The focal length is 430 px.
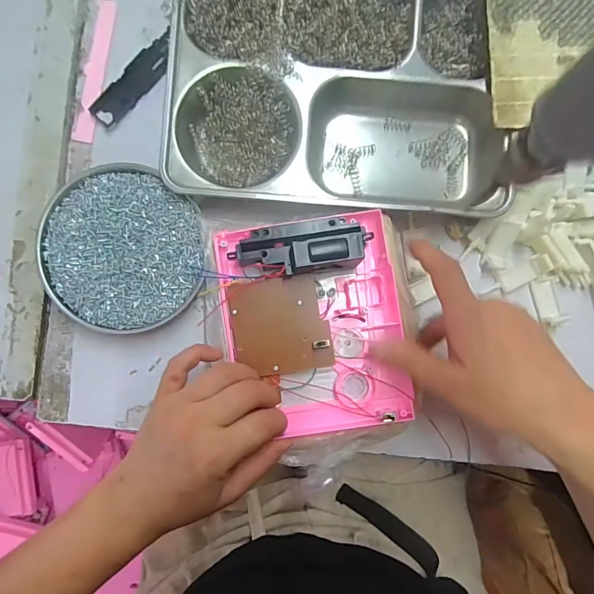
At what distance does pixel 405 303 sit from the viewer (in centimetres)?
33.7

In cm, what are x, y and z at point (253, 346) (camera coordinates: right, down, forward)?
(-3.5, 3.9, 32.7)

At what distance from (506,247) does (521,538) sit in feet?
2.056

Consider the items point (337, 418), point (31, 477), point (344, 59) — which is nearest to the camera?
point (337, 418)

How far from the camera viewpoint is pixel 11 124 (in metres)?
0.357

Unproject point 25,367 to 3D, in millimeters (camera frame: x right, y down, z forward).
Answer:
(-225, 59, 337)

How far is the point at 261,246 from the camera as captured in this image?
0.320m

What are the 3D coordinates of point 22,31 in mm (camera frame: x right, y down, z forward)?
(-233, -224, 368)

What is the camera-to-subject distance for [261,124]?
14.13 inches

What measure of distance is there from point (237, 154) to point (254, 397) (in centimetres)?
20.2

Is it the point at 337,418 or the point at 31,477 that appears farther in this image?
the point at 31,477

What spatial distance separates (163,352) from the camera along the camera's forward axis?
0.359 meters

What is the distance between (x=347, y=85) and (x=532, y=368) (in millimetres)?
270

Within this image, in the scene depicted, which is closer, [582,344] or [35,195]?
[35,195]

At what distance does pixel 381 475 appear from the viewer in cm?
41.5

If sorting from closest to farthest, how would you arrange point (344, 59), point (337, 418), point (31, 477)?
point (337, 418) < point (344, 59) < point (31, 477)

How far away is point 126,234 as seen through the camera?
13.68 inches

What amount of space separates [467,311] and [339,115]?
21.1cm

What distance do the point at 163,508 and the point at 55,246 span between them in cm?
22.0

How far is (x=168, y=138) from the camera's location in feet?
1.124

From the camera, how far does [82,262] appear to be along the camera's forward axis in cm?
33.6

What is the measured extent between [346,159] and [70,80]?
245mm

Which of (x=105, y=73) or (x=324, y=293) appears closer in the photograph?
(x=324, y=293)
